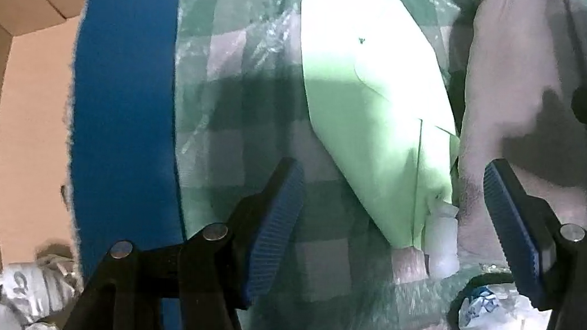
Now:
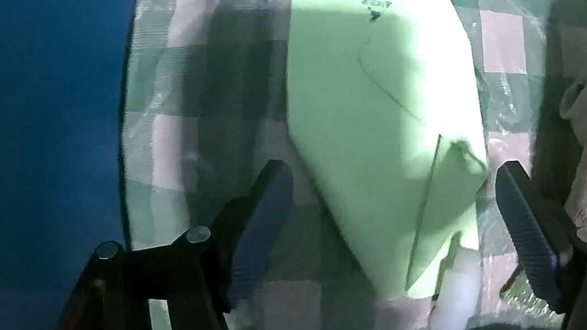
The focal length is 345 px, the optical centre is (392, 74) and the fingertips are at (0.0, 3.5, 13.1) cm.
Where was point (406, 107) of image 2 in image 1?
[393, 103]
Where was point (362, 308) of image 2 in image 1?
[381, 261]
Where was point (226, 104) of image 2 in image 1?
[262, 115]
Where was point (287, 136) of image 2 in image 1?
[311, 131]
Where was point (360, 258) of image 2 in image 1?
[375, 218]
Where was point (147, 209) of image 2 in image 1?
[201, 208]
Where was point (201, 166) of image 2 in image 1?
[246, 165]
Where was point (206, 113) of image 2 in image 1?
[247, 124]
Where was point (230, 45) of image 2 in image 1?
[259, 73]
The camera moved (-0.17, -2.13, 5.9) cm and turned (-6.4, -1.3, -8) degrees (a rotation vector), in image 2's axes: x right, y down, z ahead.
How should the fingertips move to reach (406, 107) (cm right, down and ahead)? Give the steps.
Match in image 1: (393, 103)
Lens distortion: small
Without the rotation = (393, 103) rotated by (6.4, 1.3, 8) degrees = (399, 65)
Parallax in y = 65 − 107 = -42 px
Pixels from centre = 65 − 74 = -9 px
Depth = (focal length × move down − pixels from centre × move ahead) / parallax = (345 × (-2.13) − (-9) × 5.9) / (-42) = (-734.85 − (-53.1)) / (-42) = -681.75 / (-42) = 16.2 cm
Right of the camera = (x − centre x) × depth / focal length = (406 − 392) × 16.2 / 345 = 0.7 cm
Down from the camera = (y − centre y) × depth / focal length = (107 − 74) × 16.2 / 345 = 1.5 cm
From the fingertips = (right, down, depth) − fingertips = (0.7, 1.5, 16.2) − (0.0, 3.5, 13.1) = (0.7, -2.0, 3.1) cm
Would the fingertips close on that exact spot? no
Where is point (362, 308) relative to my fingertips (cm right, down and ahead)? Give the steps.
Match in image 1: (381, 261)
Lens distortion: too large to triangulate
Depth by eye ≈ 13.1 cm
Right of the camera ≈ -1.3 cm
Down from the camera ≈ 10.7 cm
From the fingertips = (right, down, depth) − fingertips = (-1.3, 10.7, 13.1) − (0.0, 3.5, 13.1) = (-1.3, 7.2, 0.0) cm
Would the fingertips close on that exact spot? no
